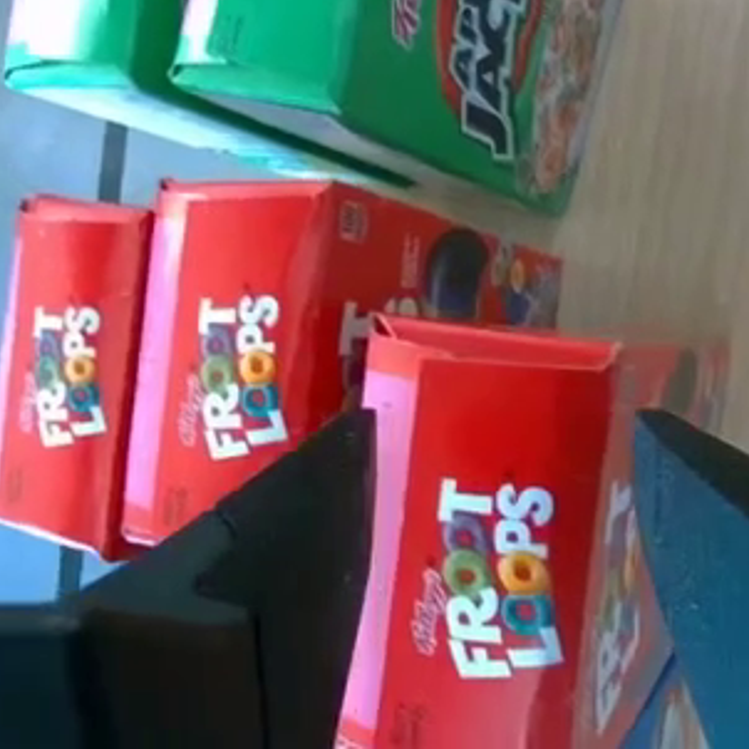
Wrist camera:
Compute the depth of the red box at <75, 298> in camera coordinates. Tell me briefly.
Maybe 6.2 in.
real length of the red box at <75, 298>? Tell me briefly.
Somewhere around 2.7 in.
